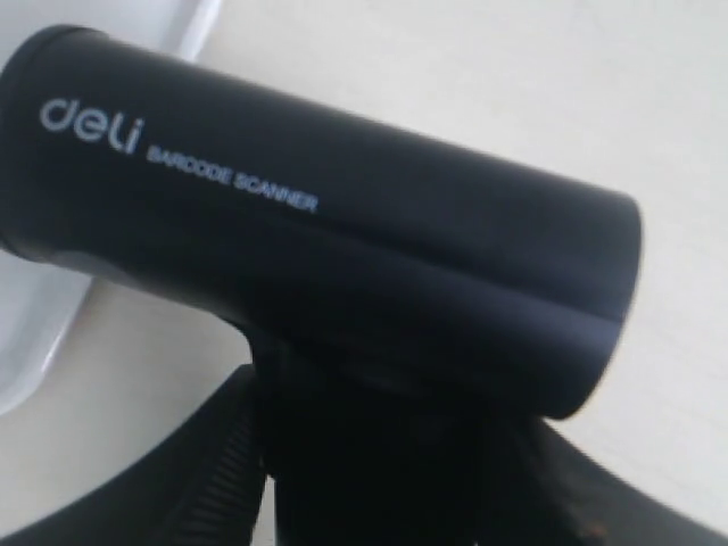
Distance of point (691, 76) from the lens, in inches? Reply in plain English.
The estimated depth of point (691, 76) from the camera is 7.7 in.
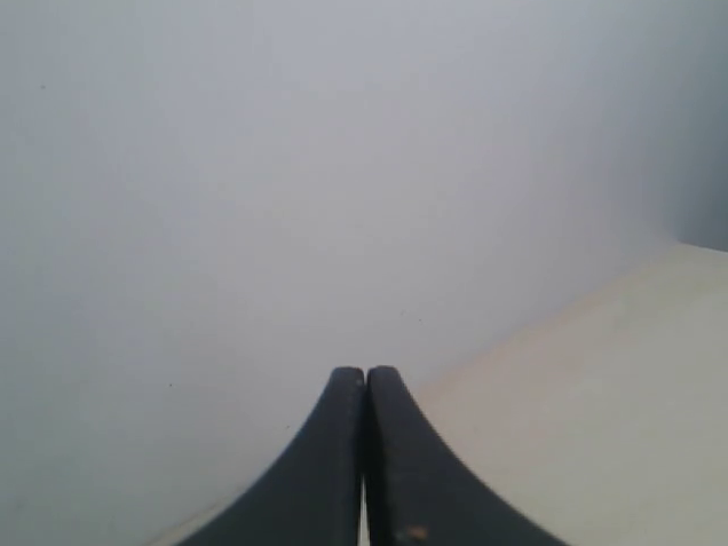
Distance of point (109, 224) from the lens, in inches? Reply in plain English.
The estimated depth of point (109, 224) from the camera is 20.8 in.
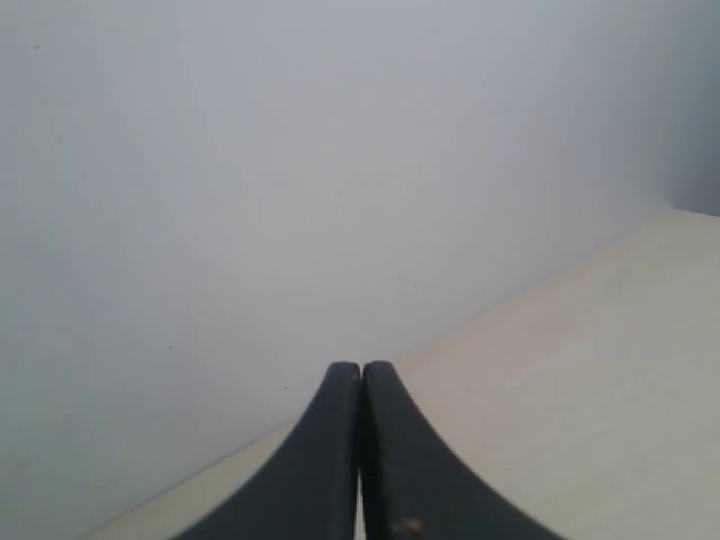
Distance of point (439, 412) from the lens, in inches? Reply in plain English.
The estimated depth of point (439, 412) from the camera is 21.7 in.
